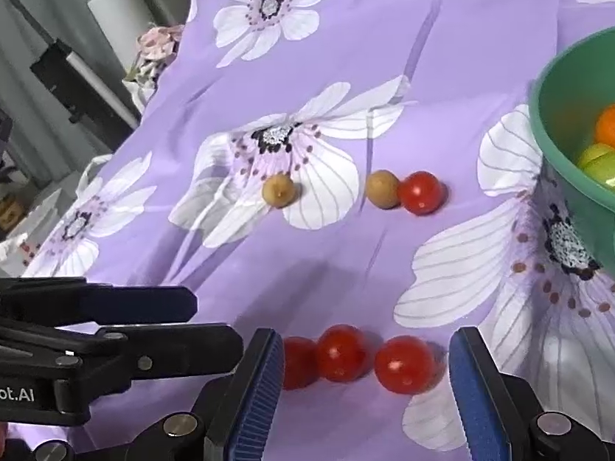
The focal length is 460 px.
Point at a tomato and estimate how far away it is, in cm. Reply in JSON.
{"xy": [406, 366], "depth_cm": 19.3}
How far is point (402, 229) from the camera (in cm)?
29.4
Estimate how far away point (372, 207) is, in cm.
32.1
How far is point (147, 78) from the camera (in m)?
0.836
